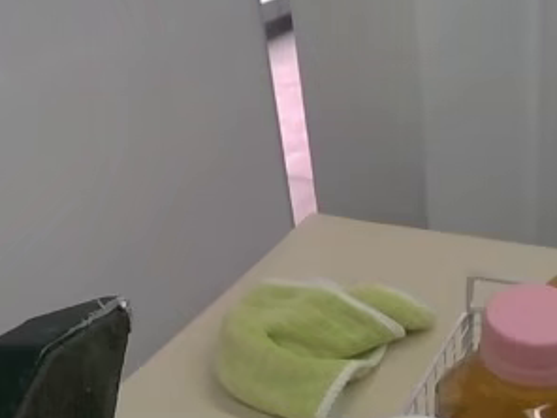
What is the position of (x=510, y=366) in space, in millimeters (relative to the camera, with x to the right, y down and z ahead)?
(68, 46, 209)

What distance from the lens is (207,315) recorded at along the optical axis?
2.604 ft

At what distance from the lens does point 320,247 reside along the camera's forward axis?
34.10 inches

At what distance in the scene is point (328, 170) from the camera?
102.0cm

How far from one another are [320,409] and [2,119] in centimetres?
38.2

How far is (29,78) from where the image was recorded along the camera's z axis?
692mm

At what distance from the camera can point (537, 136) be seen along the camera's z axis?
3.690 feet

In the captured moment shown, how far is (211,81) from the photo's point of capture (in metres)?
0.87

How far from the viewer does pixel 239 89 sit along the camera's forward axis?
910mm

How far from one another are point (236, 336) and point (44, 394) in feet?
1.80

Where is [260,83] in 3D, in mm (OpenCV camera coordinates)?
(-21, -156, 940)

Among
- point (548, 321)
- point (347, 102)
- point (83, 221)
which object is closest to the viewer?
point (548, 321)

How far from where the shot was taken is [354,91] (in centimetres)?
93.7

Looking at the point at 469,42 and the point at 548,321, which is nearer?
the point at 548,321

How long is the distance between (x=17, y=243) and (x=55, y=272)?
5.2 centimetres

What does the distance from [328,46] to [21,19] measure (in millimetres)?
385

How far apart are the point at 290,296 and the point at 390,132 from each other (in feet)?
1.19

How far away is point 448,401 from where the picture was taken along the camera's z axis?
237 millimetres

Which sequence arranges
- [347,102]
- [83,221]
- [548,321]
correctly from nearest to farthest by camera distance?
[548,321], [83,221], [347,102]

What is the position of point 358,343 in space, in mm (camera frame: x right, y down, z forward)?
(68, 114, 618)
